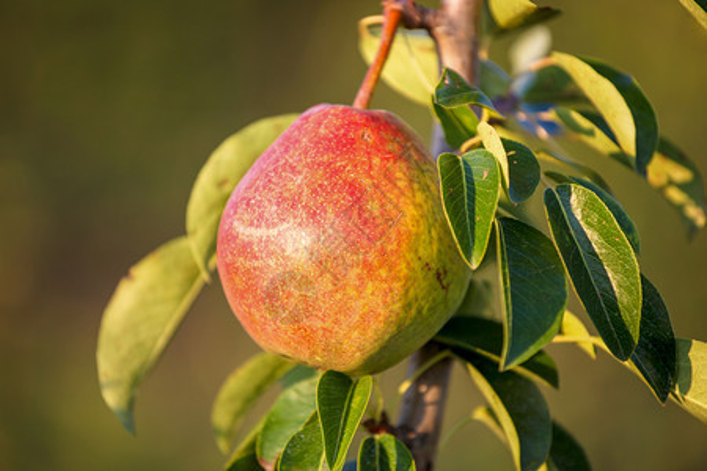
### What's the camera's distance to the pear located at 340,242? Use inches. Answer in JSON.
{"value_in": 11.3}

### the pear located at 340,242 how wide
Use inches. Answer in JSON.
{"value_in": 2.9}

